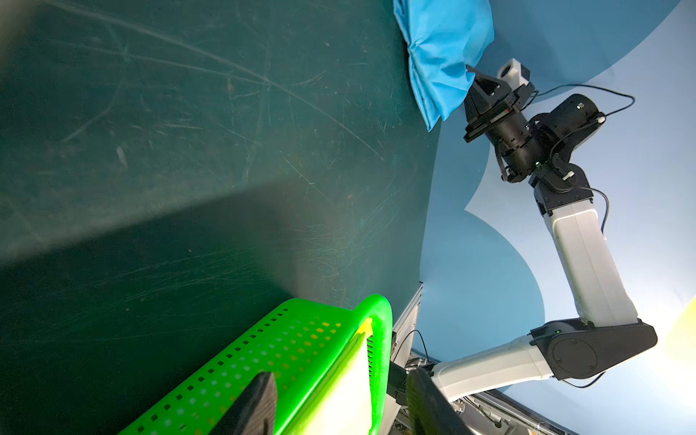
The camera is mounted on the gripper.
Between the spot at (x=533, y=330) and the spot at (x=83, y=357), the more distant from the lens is the spot at (x=533, y=330).
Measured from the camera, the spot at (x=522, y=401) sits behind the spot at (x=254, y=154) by 0.59 m.
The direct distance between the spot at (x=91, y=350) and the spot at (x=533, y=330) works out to 0.56 m.
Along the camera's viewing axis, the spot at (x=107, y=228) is 0.12 m out.
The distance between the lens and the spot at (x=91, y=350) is 0.13 m.
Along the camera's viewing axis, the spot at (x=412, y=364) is 0.90 m out.
